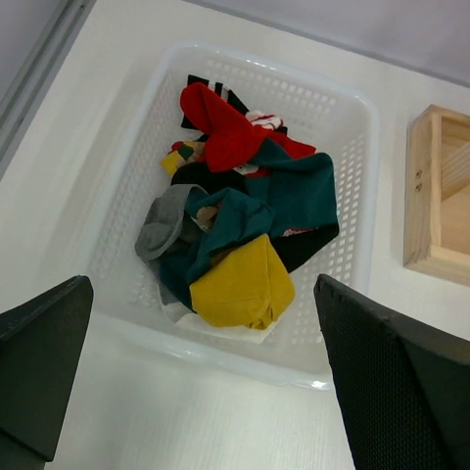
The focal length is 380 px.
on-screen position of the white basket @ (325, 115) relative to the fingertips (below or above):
above
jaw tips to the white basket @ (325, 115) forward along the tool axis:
34.2 centimeters
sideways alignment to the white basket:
right 15.6 centimeters
